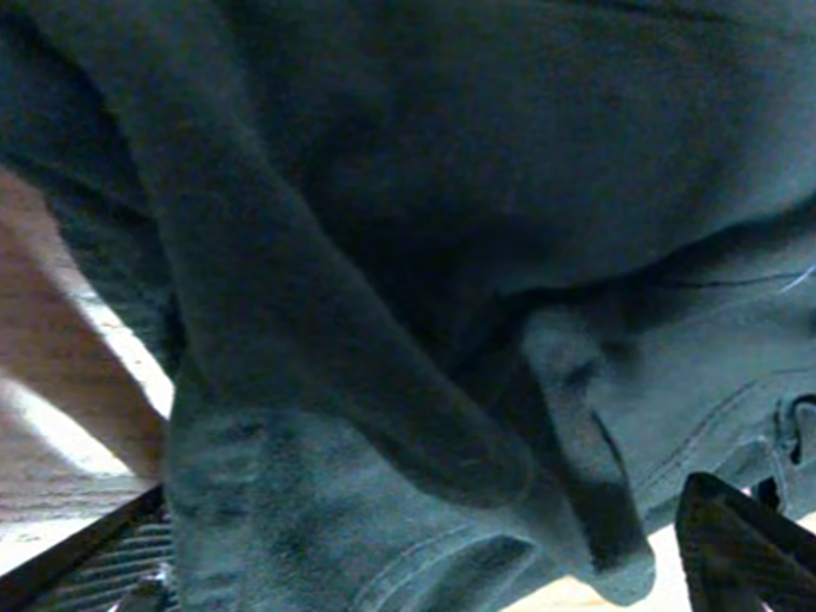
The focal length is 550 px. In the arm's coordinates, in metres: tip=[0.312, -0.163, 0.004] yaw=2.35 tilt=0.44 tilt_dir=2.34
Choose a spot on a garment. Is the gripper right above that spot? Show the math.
Garment: at (522, 254)
Spot straight below the gripper: (397, 456)
Gap right in the picture ≈ 0.026 m
Gap up in the picture ≈ 0.036 m
Picture right, in the arm's axes = (cos(yaw), sin(yaw)) = (cos(2.35), sin(2.35)) = (-0.703, 0.711)
Picture up, in the arm's axes = (-sin(yaw), cos(yaw)) = (-0.711, -0.703)
Move = gap right × picture right + gap up × picture up = 0.026 × (-0.703, 0.711) + 0.036 × (-0.711, -0.703) = (-0.044, -0.007) m
Goal = tip + move = (0.312, -0.163) + (-0.044, -0.007) = (0.268, -0.170) m
Length of the move = √((-0.044)² + (-0.007)²) = 0.045 m
Lined up (within 0.02 m)? 0.045 ≥ 0.02, so no
